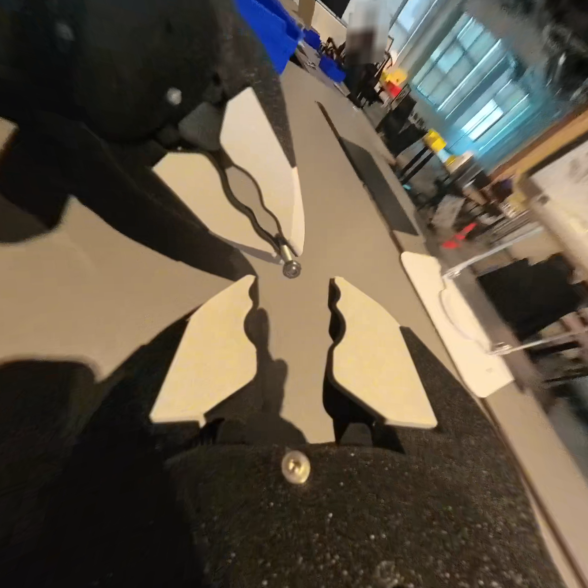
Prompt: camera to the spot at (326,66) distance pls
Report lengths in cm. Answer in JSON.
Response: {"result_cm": 278.3}

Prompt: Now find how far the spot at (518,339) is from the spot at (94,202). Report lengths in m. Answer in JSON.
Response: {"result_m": 3.545}

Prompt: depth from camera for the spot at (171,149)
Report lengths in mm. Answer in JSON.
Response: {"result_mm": 130}

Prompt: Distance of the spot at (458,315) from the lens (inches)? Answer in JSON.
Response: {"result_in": 14.8}

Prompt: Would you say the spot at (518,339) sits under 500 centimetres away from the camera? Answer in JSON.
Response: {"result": true}

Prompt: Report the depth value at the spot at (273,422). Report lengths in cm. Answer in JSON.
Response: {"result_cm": 16.5}

